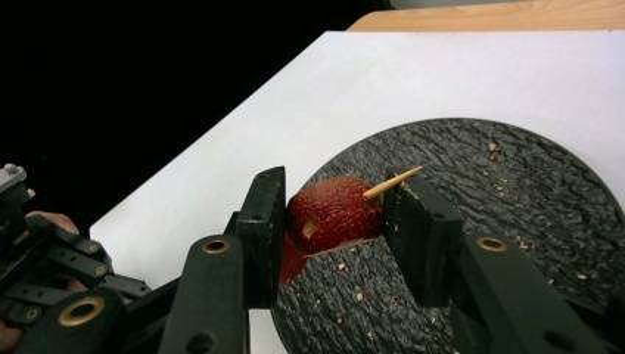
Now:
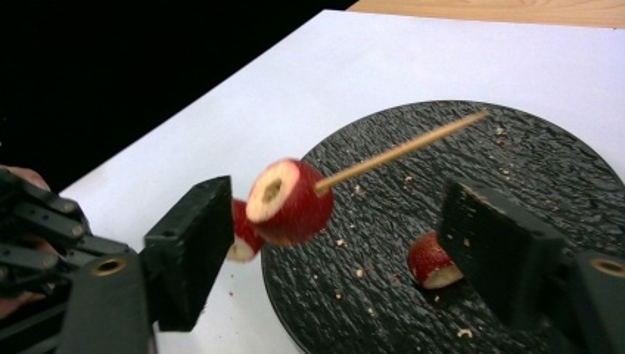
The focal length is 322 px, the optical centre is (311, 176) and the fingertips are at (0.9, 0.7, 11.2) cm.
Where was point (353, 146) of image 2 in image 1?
[352, 170]
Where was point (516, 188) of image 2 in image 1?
[510, 204]
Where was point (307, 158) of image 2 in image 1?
[308, 184]
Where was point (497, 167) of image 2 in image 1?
[491, 183]
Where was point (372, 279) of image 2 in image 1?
[371, 302]
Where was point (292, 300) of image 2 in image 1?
[296, 326]
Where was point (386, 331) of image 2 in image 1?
out of view
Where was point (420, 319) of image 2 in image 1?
[417, 342]
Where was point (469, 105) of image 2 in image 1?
[462, 122]
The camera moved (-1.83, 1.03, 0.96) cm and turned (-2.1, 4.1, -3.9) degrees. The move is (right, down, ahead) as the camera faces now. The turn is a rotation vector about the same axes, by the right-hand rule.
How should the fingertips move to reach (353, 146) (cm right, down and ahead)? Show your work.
Same point in image 1: (352, 170)
Lens distortion: small
Corrected for the turn = (352, 170) rotated by (2.1, -4.1, 3.9) degrees = (330, 160)
Parallax in x = 330 − 353 = -23 px
Pixels from centre = 330 − 311 = 19 px
Depth = (focal length × move right − pixels from centre × move ahead) ÷ parallax = (322 × (-1.83) − 19 × 0.96) ÷ (-23) = (-589.26 − 18.24) ÷ (-23) = -607.5 ÷ (-23) = 26.4 cm
Right of the camera = (x − centre x) × depth ÷ focal length = (353 − 311) × 26.4 ÷ 322 = 3.4 cm
Down from the camera = (y − centre y) × depth ÷ focal length = (146 − 176) × 26.4 ÷ 322 = -2.5 cm
Offset = (right, down, depth) − fingertips = (3.4, -2.5, 26.4) − (0.9, 0.7, 11.2) = (2.5, -3.2, 15.2) cm
Between the fingers? no
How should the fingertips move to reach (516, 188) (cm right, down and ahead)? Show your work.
Same point in image 1: (510, 204)
Lens distortion: small
Corrected for the turn = (510, 204) rotated by (2.1, -4.1, 3.9) degrees = (477, 203)
Parallax in x = 477 − 516 = -39 px
Pixels from centre = 477 − 311 = 166 px
Depth = (focal length × move right − pixels from centre × move ahead) ÷ parallax = (322 × (-1.83) − 166 × 0.96) ÷ (-39) = (-589.26 − 159.36) ÷ (-39) = -748.62 ÷ (-39) = 19.2 cm
Right of the camera = (x − centre x) × depth ÷ focal length = (516 − 311) × 19.2 ÷ 322 = 12.2 cm
Down from the camera = (y − centre y) × depth ÷ focal length = (188 − 176) × 19.2 ÷ 322 = 0.7 cm
Offset = (right, down, depth) − fingertips = (12.2, 0.7, 19.2) − (0.9, 0.7, 11.2) = (11.3, 0.0, 8.0) cm
Between the fingers? no
